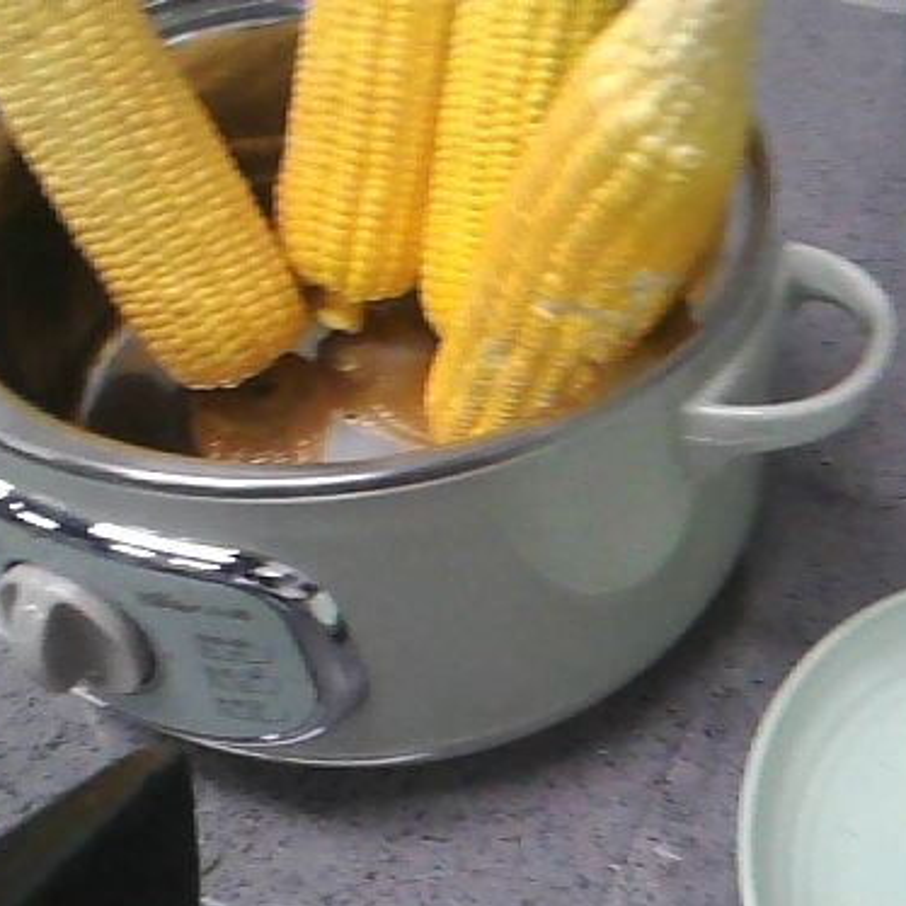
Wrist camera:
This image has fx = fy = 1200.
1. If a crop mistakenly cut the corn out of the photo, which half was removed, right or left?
left
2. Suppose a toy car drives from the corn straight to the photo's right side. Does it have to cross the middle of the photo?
yes
